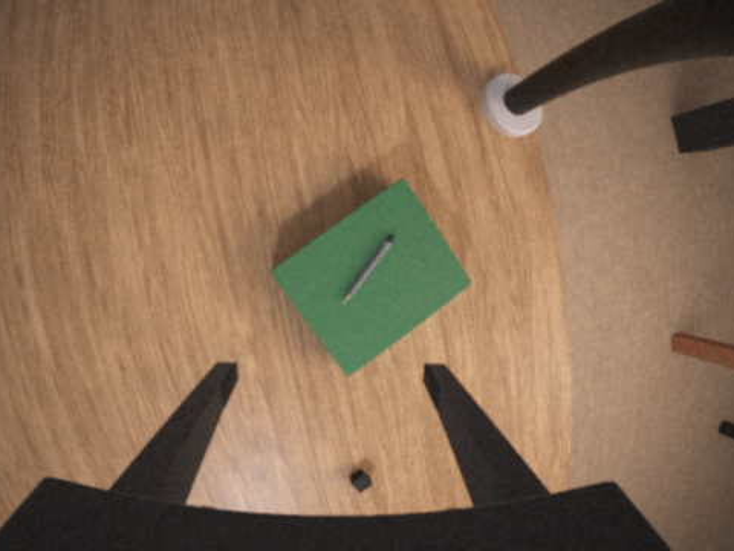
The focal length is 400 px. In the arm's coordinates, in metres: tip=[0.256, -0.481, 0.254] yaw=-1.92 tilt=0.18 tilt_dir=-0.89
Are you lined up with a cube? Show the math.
Cube: at (360, 481)
Going straight down, the gripper lands at: (306, 291)
Error right in the image ≈ 0.068 m
Error up in the image ≈ -0.254 m
Image right, in the arm's axes = (cos(yaw), sin(yaw)) = (cos(-1.92), sin(-1.92)) = (-0.342, -0.940)
Image up, in the arm's axes = (-sin(yaw), cos(yaw)) = (0.940, -0.342)
Move = error right · image right + error up · image up = 0.068 · (-0.342, -0.940) + (-0.254) · (0.940, -0.342) = (-0.262, 0.023) m
Goal = tip + move = (0.256, -0.481) + (-0.262, 0.023) = (-0.006, -0.458) m
Distance to move = √((-0.262)² + 0.023²) = 0.263 m
Lined up (within 0.02 m)? 0.263 ≥ 0.02, so no
